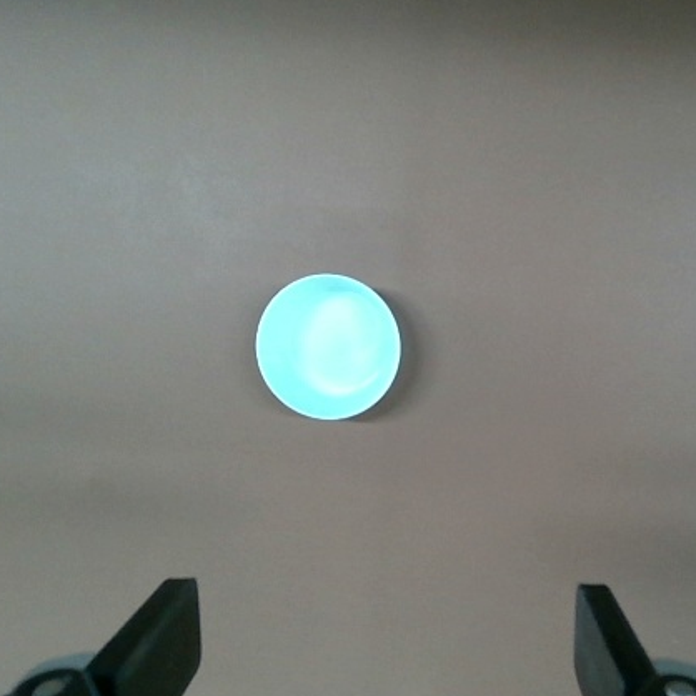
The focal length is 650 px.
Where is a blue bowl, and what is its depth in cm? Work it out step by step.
Position in the image: (328, 340)
Opposite edges: (255, 346), (400, 346)
Size in pixels = 400 − 255 = 145 px
True size ≈ 12.0 cm
Depth = focal length × true size / size in pixels = 650 × 12.0 / 145 = 53.8 cm
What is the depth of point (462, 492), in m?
0.575
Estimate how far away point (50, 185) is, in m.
0.577
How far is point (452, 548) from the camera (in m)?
0.579
